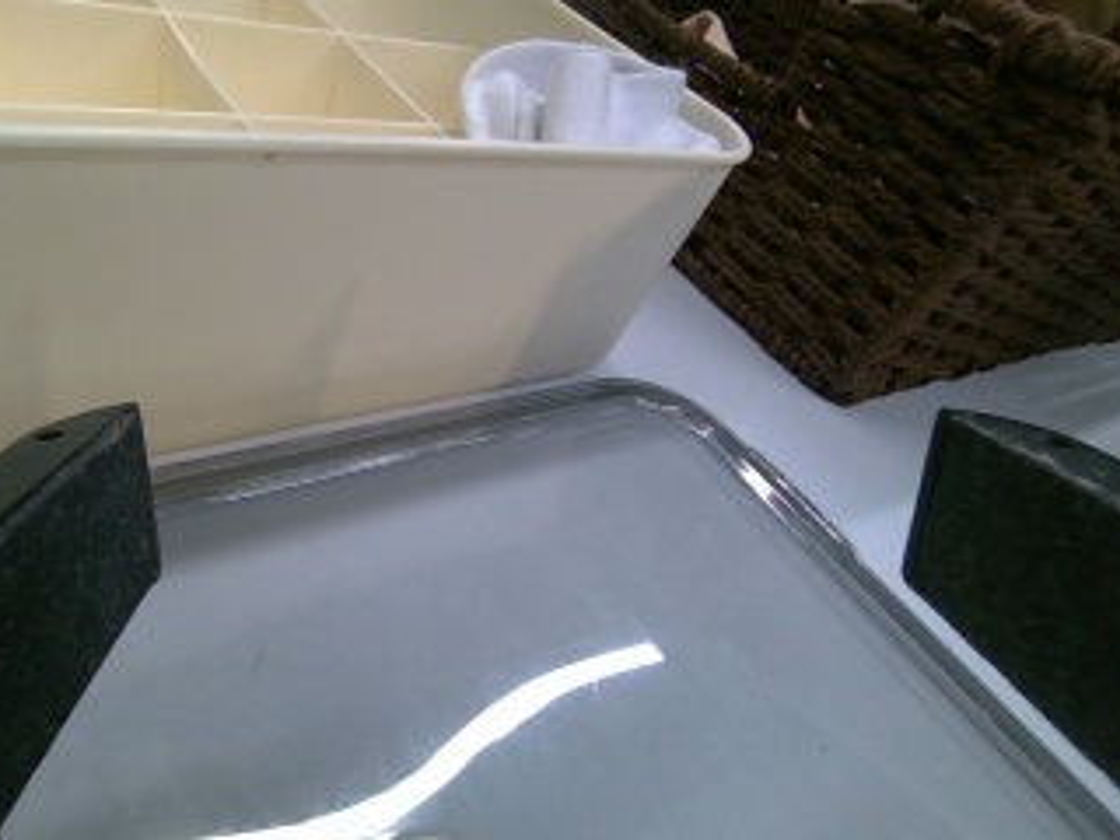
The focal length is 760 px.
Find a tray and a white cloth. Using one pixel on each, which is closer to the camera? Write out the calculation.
Tray: at (509, 621), depth ≈ 16.2 cm
White cloth: at (551, 92), depth ≈ 19.5 cm
Compare the depths: 16.2 < 19.5
Closer: tray
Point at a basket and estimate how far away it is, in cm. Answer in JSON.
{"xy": [943, 236], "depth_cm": 22.9}
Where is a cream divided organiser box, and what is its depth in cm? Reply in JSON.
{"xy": [71, 204], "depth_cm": 11.2}
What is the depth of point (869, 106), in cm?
23.8
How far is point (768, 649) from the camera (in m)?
0.18
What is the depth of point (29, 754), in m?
0.07
